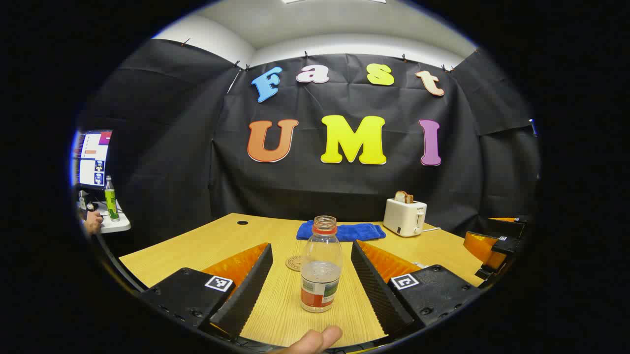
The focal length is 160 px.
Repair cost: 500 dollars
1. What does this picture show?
A fisheye view shows a gripper's two jaws on either side of a clear plastic bottle at a wooden table, with a toaster and a blue cloth behind it.
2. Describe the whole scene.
A light wooden table stands in front of black curtains decorated with colourful letters spelling "Fast UMI". On it are a clear bottle, a blue cloth and a white toaster with bread in it, while a gripper's jaws reach in from the bottom and a person's fingers show at the lower edge. Off to the left are a screen and a green bottle.
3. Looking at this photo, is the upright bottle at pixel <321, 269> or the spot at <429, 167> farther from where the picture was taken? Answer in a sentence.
Between the upright bottle at pixel <321, 269> and the spot at <429, 167>, the one lying at greater depth is the spot at <429, 167>.
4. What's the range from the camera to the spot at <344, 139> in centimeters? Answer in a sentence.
From the viewpoint of this photo, the spot at <344, 139> is 73.3 centimetres away.
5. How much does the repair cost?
The repair costs 500 dollars.
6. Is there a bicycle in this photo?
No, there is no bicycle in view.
